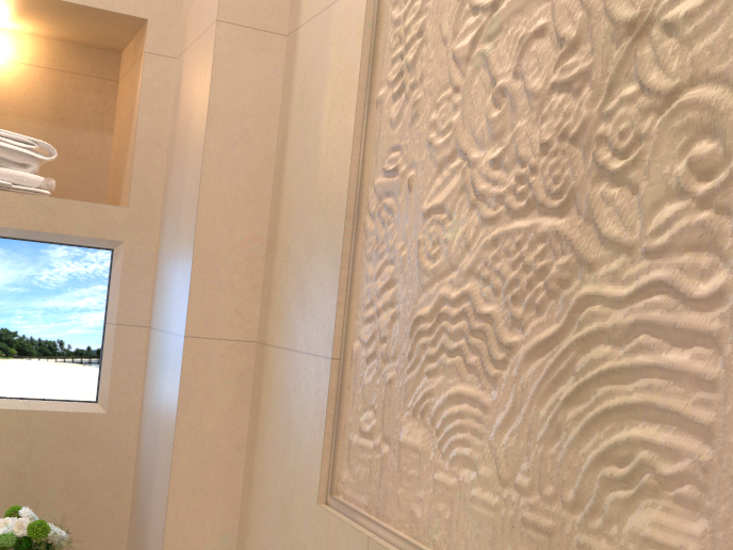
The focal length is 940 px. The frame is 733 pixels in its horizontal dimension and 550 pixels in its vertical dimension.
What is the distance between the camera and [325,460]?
1.56 m

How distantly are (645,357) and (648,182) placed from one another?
0.56 feet

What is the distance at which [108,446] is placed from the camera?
2200 mm

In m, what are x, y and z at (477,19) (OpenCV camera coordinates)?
(0.15, -0.34, 1.28)

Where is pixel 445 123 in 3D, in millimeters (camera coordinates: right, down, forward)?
(112, -214, 1334)

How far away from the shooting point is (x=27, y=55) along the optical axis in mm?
2488

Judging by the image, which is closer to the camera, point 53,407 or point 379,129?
point 379,129

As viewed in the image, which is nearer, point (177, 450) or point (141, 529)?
point (177, 450)

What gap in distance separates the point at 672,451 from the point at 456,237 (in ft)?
1.63

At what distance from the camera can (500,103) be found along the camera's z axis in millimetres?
1205

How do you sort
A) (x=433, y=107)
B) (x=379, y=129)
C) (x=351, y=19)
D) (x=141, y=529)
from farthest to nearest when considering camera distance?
1. (x=141, y=529)
2. (x=351, y=19)
3. (x=379, y=129)
4. (x=433, y=107)

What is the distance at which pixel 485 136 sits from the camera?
1.23 m

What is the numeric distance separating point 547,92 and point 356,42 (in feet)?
1.92

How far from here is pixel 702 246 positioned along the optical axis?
847 millimetres

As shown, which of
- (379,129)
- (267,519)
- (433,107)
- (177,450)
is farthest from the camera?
(177,450)

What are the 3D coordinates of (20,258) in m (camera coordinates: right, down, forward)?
(-0.78, -0.04, 2.14)

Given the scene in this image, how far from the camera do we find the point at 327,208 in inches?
65.2

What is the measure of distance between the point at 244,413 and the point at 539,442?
101cm

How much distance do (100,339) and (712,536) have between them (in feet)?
5.54

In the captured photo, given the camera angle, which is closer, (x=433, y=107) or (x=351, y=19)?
(x=433, y=107)

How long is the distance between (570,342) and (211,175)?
1.09 meters

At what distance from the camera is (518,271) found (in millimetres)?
1119

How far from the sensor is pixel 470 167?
1.26 metres
